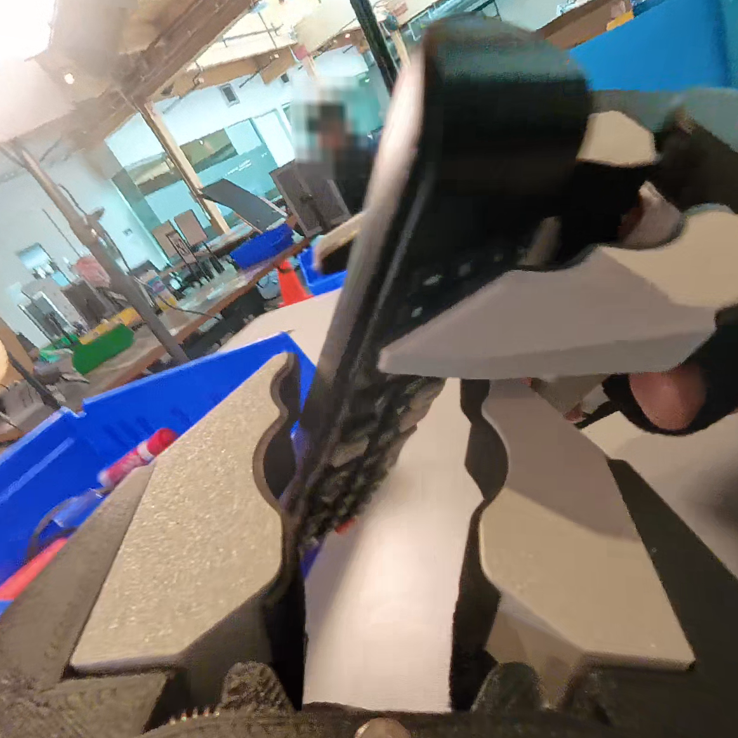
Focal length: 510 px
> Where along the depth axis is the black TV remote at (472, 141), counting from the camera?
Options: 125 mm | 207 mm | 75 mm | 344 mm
75 mm
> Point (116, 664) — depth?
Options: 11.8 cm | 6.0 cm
6.0 cm
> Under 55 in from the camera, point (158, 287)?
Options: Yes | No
No
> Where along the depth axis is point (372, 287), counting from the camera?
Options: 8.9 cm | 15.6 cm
8.9 cm
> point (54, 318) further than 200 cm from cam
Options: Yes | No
Yes
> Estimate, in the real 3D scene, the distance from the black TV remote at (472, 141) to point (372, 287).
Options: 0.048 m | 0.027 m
0.027 m
